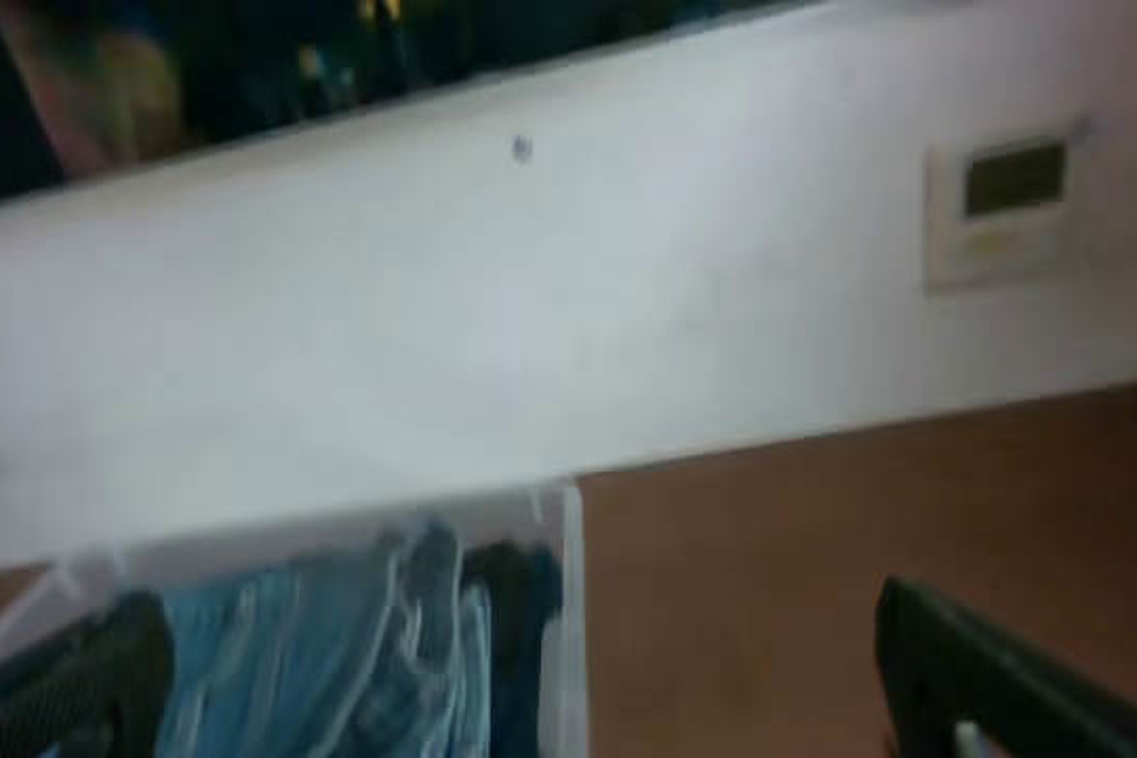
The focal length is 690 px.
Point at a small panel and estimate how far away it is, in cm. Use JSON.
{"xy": [1007, 205], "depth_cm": 59.1}
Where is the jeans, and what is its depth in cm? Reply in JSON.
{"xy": [333, 653], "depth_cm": 35.7}
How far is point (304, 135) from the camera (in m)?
0.61
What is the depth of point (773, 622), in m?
0.48
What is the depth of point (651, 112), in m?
0.59
